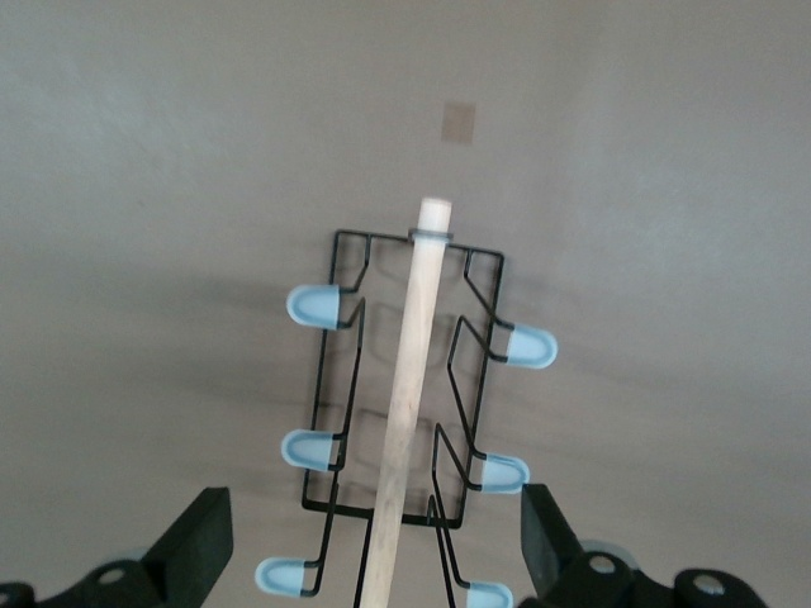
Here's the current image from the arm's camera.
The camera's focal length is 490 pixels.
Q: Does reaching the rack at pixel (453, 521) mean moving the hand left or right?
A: From what I can see, right.
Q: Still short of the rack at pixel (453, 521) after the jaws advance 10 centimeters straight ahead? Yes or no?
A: Yes.
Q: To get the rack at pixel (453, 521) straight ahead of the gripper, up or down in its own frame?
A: The gripper should go down.
